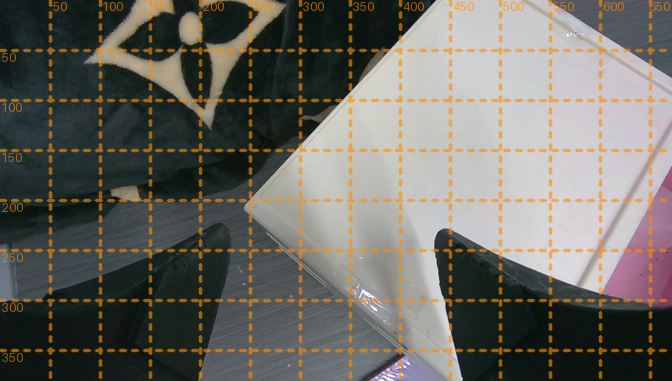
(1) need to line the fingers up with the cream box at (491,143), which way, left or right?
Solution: Right.
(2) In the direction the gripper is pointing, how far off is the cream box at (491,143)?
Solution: ~6 cm.
